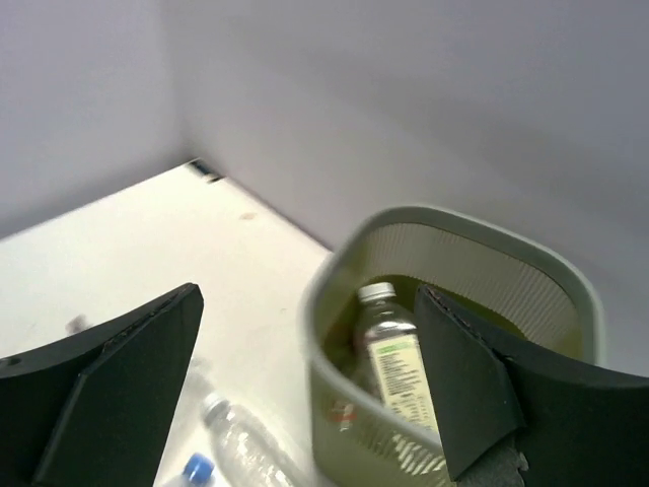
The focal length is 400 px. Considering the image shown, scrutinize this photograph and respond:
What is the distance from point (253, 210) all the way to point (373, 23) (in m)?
0.488

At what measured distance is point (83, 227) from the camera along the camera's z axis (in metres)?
0.813

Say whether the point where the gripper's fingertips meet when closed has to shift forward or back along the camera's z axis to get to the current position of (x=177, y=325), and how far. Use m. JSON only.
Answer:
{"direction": "back", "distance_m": 0.023}

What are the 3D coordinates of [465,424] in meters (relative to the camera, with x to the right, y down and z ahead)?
(0.035, 0.044, 0.099)

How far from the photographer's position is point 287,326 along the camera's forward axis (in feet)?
2.228

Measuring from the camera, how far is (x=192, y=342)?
141 mm

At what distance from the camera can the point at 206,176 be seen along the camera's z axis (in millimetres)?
969

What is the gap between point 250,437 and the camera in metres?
0.543

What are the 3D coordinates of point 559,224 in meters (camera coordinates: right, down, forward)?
(0.279, -0.030, 0.469)

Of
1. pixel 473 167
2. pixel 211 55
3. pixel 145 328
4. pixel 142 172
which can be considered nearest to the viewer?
pixel 145 328

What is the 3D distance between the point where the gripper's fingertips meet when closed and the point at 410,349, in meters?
0.323

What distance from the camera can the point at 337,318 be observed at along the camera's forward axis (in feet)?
1.483

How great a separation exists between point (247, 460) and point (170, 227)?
50.0cm

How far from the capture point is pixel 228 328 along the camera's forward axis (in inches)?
26.27

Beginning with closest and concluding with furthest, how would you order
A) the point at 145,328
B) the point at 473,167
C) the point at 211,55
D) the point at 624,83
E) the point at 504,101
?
the point at 145,328 < the point at 624,83 < the point at 504,101 < the point at 473,167 < the point at 211,55

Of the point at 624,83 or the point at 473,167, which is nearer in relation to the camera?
the point at 624,83

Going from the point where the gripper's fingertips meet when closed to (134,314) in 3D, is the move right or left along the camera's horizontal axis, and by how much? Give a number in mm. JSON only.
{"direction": "left", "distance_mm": 46}

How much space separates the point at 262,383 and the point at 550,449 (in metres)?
0.581

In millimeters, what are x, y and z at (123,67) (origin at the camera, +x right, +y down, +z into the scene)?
(-417, -377, 813)

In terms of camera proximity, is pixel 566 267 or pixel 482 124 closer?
pixel 566 267

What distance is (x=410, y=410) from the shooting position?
42.4 cm

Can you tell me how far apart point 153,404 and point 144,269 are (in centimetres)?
70.3

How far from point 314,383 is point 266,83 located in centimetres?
56.0

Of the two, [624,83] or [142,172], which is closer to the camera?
[624,83]

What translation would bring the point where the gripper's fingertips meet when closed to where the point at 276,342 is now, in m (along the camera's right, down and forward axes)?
(-0.074, 0.136, 0.505)

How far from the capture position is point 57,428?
0.070 m

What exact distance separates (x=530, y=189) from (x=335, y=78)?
12.58 inches
